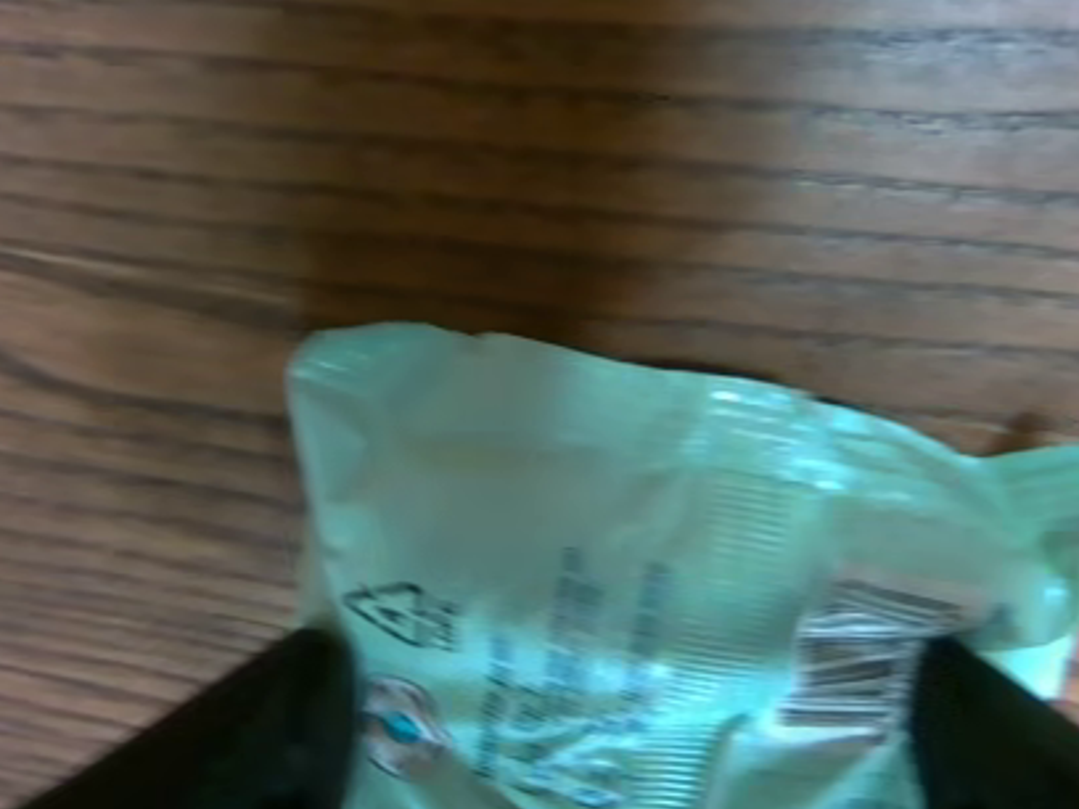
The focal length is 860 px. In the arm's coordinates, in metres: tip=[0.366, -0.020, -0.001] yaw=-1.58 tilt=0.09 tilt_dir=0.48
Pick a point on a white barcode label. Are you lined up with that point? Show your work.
White barcode label: pixel (871, 625)
Going straight down, the gripper lands at: (615, 678)
Gap right in the image ≈ 0.027 m
Gap up in the image ≈ 0.009 m
Image right, in the arm's axes = (cos(yaw), sin(yaw)) = (cos(-1.58), sin(-1.58)) = (-0.009, -1.000)
Image up, in the arm's axes = (-sin(yaw), cos(yaw)) = (1.000, -0.009)
Move = gap right × image right + gap up × image up = 0.027 × (-0.009, -1.000) + 0.009 × (1.000, -0.009) = (0.009, -0.027) m
New position = tip + move = (0.366, -0.020) + (0.009, -0.027) = (0.375, -0.047) m
Distance to move = √(0.009² + (-0.027)²) = 0.028 m
Lined up (within 0.02 m)? 0.028 ≥ 0.02, so no
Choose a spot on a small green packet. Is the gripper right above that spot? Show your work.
Small green packet: pixel (641, 559)
Going straight down, the gripper lands at: (615, 678)
Gap right in the image ≈ 0.003 m
Gap up in the image ≈ 0.017 m
Image right, in the arm's axes = (cos(yaw), sin(yaw)) = (cos(-1.58), sin(-1.58)) = (-0.009, -1.000)
Image up, in the arm's axes = (-sin(yaw), cos(yaw)) = (1.000, -0.009)
Move = gap right × image right + gap up × image up = 0.003 × (-0.009, -1.000) + 0.017 × (1.000, -0.009) = (0.017, -0.003) m
New position = tip + move = (0.366, -0.020) + (0.017, -0.003) = (0.383, -0.023) m
Distance to move = √(0.017² + (-0.003)²) = 0.017 m
Lined up (within 0.02 m)? 0.017 < 0.02, so yes
